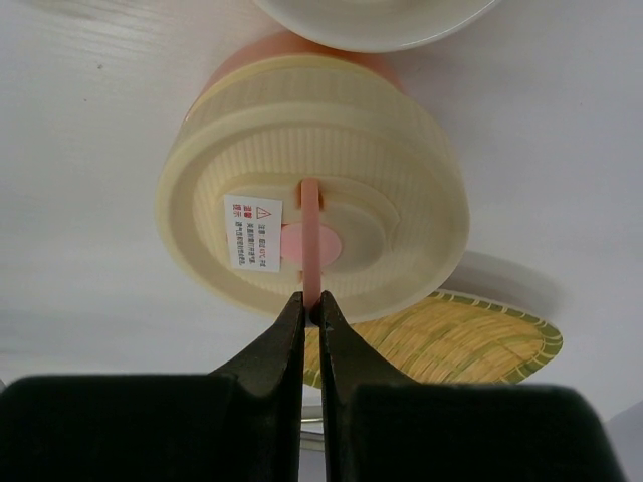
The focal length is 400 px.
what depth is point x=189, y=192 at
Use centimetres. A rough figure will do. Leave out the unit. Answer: 14
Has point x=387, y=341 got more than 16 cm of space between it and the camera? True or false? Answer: True
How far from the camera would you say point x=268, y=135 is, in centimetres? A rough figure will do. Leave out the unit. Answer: 12
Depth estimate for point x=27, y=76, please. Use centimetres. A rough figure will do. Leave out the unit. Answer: 19
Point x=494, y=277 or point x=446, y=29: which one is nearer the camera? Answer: point x=446, y=29
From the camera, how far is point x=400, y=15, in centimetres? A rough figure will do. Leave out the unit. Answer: 13
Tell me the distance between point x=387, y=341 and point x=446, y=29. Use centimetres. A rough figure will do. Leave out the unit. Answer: 26
